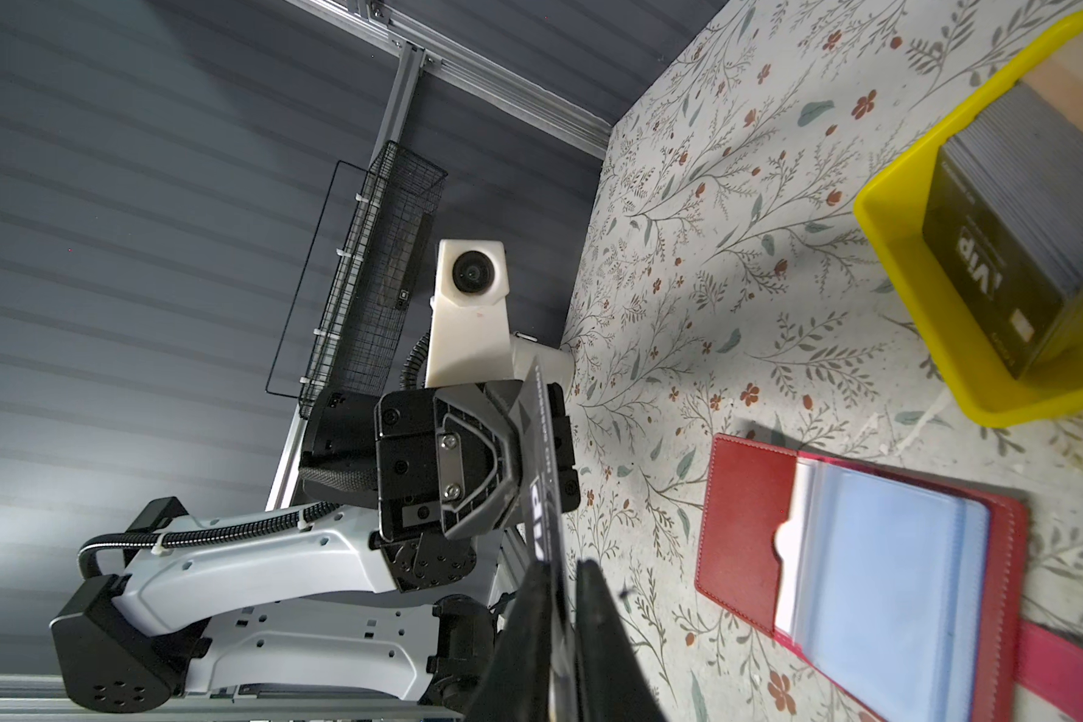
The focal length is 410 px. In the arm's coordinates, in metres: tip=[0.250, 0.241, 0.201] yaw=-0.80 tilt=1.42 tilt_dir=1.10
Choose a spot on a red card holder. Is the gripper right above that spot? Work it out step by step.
Red card holder: at (752, 469)
Where the gripper would land: (1022, 656)
Gap right in the image: about -0.078 m
Gap up in the image: about 0.104 m
Image right, in the arm's axes = (cos(yaw), sin(yaw)) = (cos(-0.80), sin(-0.80)) = (0.697, -0.717)
Image up, in the arm's axes = (-sin(yaw), cos(yaw)) = (0.717, 0.697)
Move = gap right * image right + gap up * image up = -0.078 * (0.697, -0.717) + 0.104 * (0.717, 0.697) = (0.020, 0.128) m
Goal = tip + move = (0.250, 0.241) + (0.020, 0.128) = (0.270, 0.369) m
Distance to move = sqrt(0.020^2 + 0.128^2) = 0.130 m
Lined up (within 0.02 m)? 0.130 >= 0.02, so no
